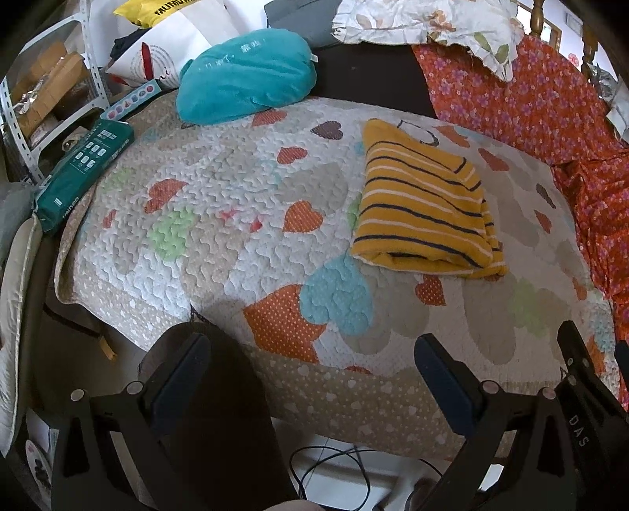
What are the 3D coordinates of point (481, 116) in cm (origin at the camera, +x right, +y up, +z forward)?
(47.0, 41.2, 45.4)

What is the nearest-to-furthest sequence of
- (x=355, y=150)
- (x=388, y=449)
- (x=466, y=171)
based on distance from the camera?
(x=388, y=449) → (x=466, y=171) → (x=355, y=150)

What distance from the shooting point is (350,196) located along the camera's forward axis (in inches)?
14.02

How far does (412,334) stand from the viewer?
24.5 centimetres

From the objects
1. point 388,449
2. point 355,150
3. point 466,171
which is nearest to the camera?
point 388,449

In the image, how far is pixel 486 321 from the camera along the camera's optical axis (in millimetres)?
245

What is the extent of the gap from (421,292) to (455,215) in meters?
0.11

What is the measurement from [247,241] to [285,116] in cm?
38.4

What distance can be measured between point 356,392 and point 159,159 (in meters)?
0.59

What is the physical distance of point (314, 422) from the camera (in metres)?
0.24

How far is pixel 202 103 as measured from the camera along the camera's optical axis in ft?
1.44

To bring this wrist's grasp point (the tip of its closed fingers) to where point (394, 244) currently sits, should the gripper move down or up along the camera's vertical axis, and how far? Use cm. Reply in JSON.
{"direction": "up", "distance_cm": 5.7}

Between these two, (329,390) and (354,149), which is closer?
(329,390)

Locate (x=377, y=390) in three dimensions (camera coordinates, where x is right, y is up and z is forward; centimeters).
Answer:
(6.9, -13.3, 22.6)

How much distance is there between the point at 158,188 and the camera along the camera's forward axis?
1.270ft

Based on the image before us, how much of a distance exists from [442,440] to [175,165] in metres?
0.65

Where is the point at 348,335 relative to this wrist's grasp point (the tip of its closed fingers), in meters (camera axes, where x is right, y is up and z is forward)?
(0.039, -0.042, 0.122)

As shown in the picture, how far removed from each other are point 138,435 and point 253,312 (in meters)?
0.23

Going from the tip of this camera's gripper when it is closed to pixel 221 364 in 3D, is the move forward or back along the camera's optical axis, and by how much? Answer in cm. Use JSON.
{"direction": "forward", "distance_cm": 8.4}

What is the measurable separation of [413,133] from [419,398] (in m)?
0.53

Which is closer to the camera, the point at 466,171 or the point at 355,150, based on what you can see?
the point at 466,171

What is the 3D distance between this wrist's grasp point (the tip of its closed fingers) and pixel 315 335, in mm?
132

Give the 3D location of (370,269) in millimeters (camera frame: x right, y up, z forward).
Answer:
(70, -6, 287)

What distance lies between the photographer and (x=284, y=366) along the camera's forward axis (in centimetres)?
24.7

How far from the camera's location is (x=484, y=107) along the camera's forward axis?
16.85 inches

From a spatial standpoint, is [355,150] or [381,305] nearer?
[381,305]

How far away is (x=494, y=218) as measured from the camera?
341mm
